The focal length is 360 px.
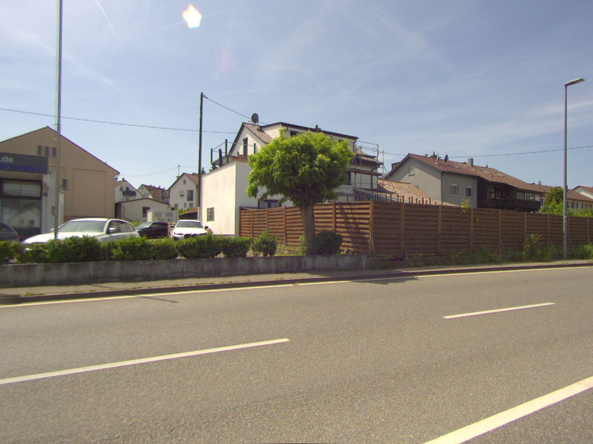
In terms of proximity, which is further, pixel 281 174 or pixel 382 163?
pixel 382 163

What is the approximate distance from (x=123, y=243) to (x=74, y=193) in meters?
46.1

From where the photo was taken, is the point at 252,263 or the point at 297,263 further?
the point at 297,263

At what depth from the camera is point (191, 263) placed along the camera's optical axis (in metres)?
9.53

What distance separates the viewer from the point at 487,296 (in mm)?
7775

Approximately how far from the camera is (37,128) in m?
45.4

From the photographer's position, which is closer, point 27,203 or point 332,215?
point 332,215

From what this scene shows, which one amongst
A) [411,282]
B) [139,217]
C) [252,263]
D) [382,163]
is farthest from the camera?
[139,217]

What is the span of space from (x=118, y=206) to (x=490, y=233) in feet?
181

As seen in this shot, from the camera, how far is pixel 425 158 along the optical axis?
4293cm

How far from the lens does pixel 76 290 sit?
7184 millimetres

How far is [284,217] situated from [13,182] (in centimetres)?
1348

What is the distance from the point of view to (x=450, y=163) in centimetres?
4431

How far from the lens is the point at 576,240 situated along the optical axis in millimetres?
18722

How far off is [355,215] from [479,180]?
36.8 metres

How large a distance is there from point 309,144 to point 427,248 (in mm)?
5935

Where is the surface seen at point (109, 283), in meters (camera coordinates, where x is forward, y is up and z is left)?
(8.06, -1.30, 4.12)

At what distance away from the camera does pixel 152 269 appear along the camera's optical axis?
357 inches

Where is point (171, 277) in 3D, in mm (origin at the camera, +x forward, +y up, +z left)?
(8812, -1293, 3006)

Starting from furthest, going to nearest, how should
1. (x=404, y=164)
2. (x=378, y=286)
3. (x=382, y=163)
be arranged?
1. (x=404, y=164)
2. (x=382, y=163)
3. (x=378, y=286)

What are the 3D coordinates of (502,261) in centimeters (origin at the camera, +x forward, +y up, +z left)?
(1392, -144, -791)

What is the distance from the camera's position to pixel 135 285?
776cm

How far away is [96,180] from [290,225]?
42601 millimetres
